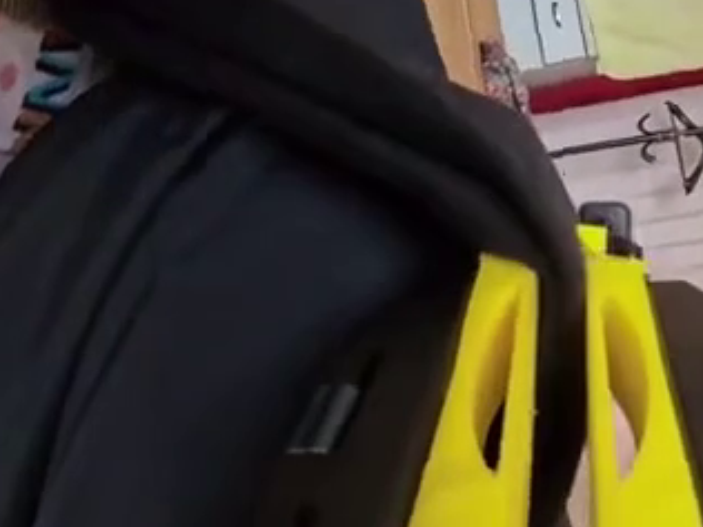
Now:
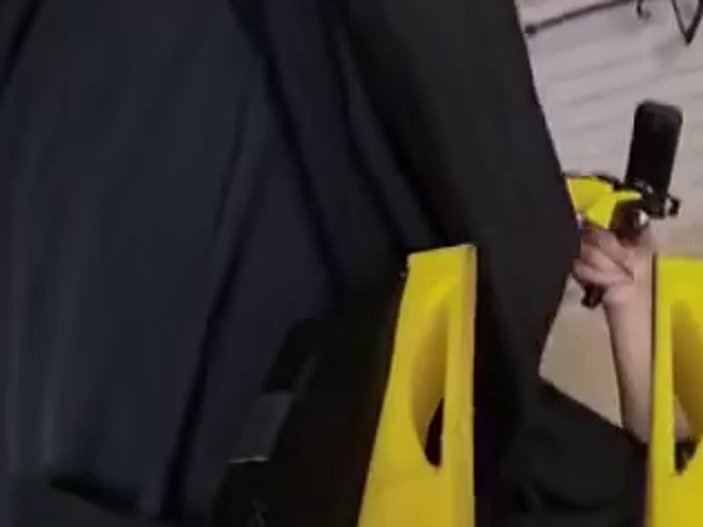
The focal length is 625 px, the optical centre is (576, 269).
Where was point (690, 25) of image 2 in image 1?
[692, 173]
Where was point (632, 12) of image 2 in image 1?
[637, 153]
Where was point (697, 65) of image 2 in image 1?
[695, 211]
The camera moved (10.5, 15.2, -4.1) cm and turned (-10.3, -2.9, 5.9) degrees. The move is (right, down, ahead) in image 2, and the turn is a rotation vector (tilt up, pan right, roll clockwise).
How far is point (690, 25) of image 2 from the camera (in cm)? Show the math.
Match in image 1: (692, 173)
Lens distortion: too large to triangulate
Depth by eye ≈ 350.2 cm
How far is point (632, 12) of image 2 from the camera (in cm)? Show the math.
Match in image 1: (637, 153)
Lens distortion: too large to triangulate
Depth by eye ≈ 363.6 cm
